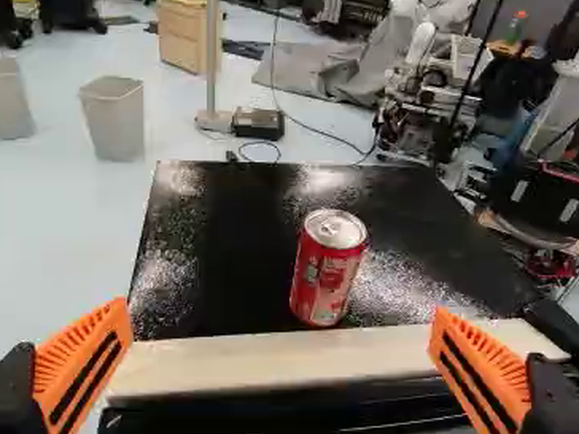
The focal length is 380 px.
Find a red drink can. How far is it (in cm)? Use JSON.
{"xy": [328, 266], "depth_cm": 32.5}
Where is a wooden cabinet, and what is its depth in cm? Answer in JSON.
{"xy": [185, 35], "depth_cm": 328.3}
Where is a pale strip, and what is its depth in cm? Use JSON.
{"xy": [272, 366], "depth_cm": 33.7}
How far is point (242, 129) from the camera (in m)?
2.512
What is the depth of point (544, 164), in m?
1.260
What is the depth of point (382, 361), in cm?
34.8
